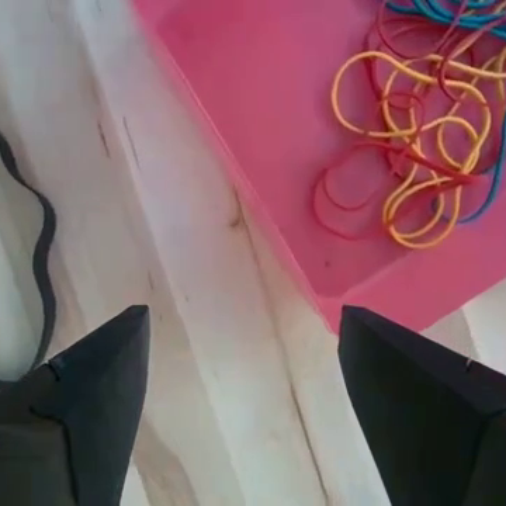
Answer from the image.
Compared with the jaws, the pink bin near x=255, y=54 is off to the right.
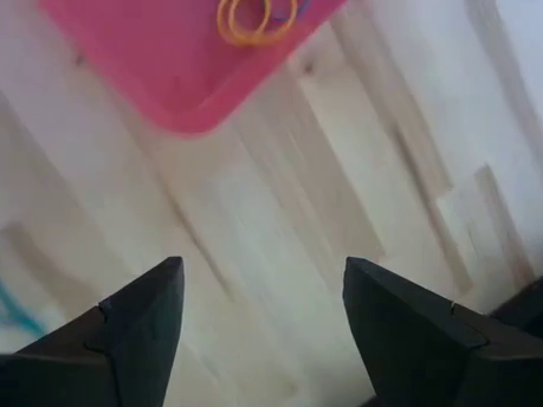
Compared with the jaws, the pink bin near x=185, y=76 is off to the left.
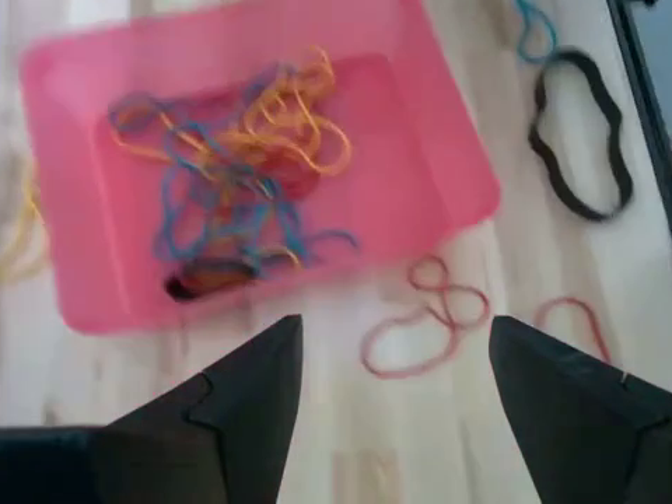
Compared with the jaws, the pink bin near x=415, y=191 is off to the right.
